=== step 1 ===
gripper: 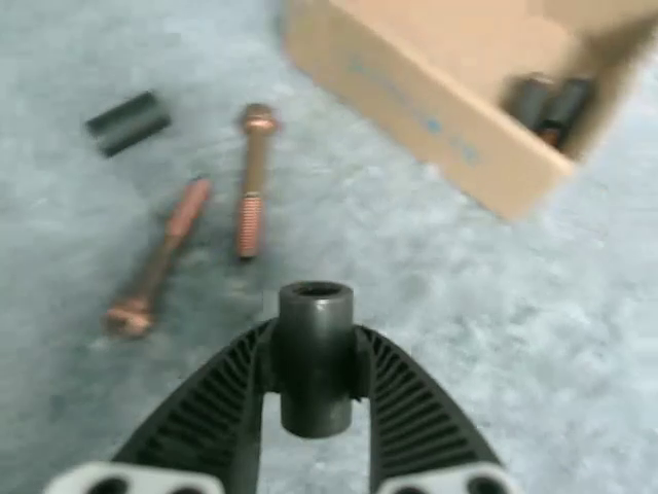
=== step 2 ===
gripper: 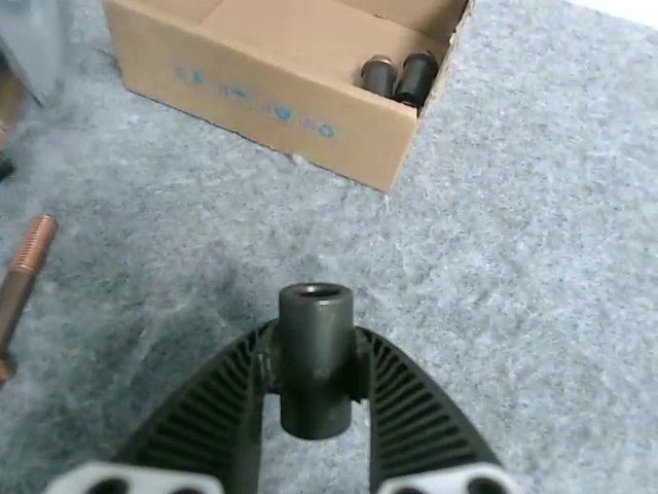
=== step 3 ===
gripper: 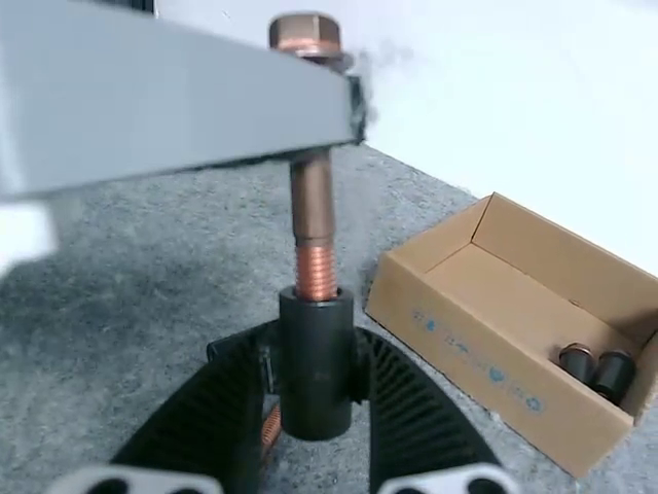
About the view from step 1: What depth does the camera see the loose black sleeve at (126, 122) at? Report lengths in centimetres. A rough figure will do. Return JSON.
{"value_cm": 21}
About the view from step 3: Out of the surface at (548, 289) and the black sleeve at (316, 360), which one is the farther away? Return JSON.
{"value": "surface at (548, 289)"}
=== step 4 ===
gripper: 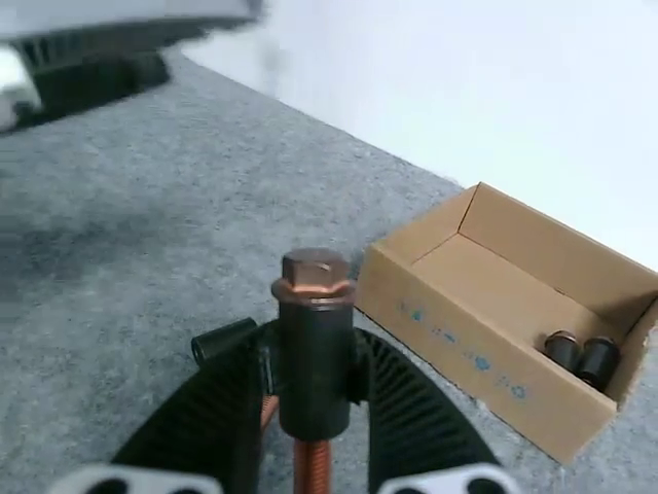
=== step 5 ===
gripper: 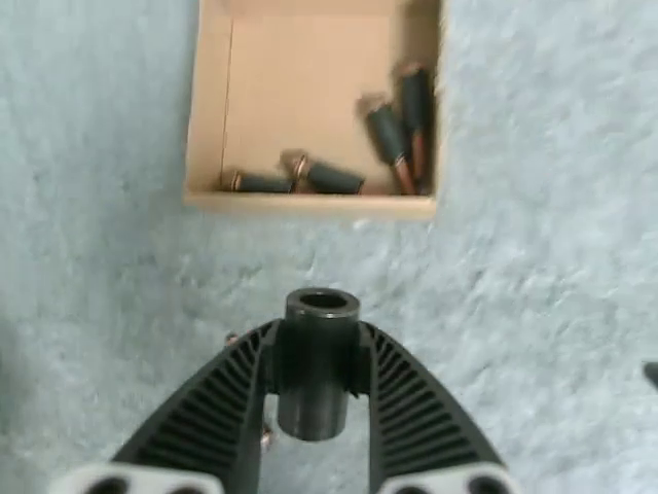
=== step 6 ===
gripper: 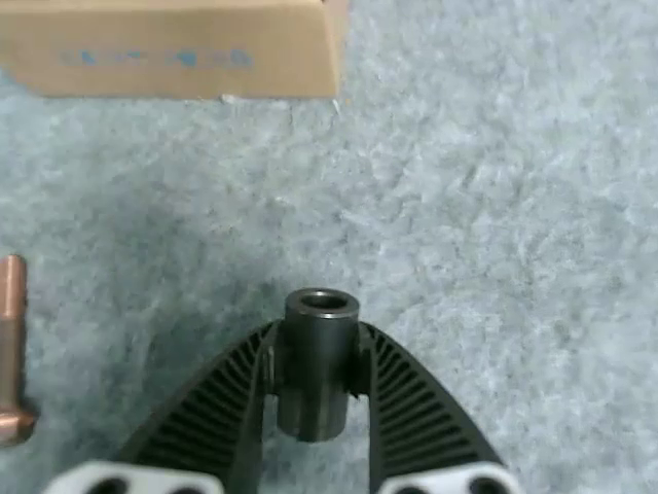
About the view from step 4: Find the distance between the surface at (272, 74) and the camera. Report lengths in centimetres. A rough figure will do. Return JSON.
{"value_cm": 58}
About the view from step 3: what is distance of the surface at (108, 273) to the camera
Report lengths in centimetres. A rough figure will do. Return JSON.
{"value_cm": 29}
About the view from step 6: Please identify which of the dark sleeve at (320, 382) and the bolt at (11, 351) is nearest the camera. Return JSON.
{"value": "dark sleeve"}
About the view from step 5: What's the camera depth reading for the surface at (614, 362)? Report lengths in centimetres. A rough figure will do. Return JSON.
{"value_cm": 28}
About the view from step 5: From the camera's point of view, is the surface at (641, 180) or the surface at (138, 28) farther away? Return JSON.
{"value": "surface at (138, 28)"}
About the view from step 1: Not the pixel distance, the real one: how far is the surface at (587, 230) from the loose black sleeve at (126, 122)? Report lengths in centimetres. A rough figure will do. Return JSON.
{"value_cm": 23}
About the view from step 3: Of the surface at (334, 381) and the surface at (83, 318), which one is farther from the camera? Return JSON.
{"value": "surface at (83, 318)"}
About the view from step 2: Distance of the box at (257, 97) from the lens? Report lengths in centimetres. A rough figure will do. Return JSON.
{"value_cm": 21}
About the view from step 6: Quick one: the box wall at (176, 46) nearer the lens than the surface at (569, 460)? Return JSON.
{"value": false}
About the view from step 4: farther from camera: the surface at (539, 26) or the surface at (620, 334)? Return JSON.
{"value": "surface at (539, 26)"}
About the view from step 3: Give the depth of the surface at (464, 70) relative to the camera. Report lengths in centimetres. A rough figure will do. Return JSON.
{"value_cm": 45}
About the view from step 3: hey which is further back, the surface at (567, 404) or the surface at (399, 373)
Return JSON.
{"value": "surface at (567, 404)"}
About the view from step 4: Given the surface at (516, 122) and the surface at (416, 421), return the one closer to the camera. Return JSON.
{"value": "surface at (416, 421)"}
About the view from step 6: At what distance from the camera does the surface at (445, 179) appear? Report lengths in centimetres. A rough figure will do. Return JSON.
{"value_cm": 19}
